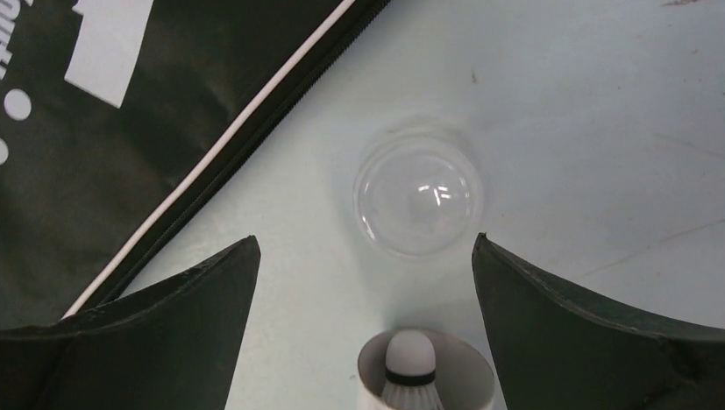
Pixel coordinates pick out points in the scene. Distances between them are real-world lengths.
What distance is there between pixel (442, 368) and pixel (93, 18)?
Roughly 22.4 cm.
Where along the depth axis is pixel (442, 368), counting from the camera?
I'd estimate 19.5 cm.
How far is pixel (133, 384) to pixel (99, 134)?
My estimate is 13.4 cm.
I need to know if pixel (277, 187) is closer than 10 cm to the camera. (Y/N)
N
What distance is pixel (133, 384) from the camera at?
Pixel (133, 384) sits about 7.0 cm away.
